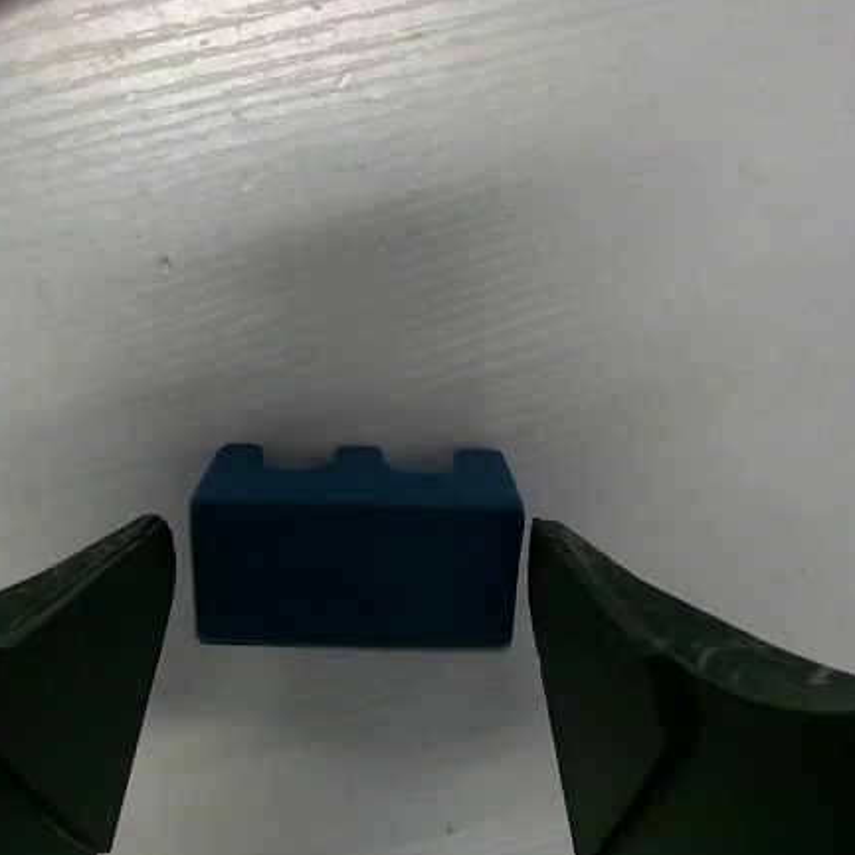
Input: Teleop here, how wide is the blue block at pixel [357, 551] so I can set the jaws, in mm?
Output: About 40mm
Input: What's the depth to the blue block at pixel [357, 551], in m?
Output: About 0.137m
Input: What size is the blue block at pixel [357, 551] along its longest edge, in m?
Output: About 0.058m
